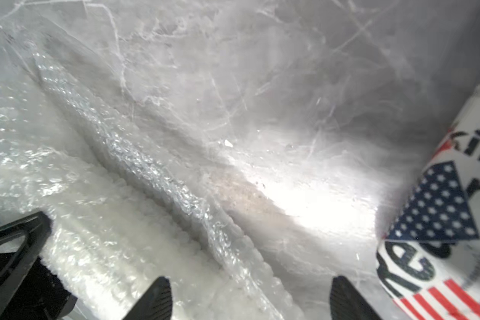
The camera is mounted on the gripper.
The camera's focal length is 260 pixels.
fingertip plane to the bubble wrap at pixel (29,151): 0.10 m
the bubble wrap at pixel (29,151) side relative to gripper (left/right): left
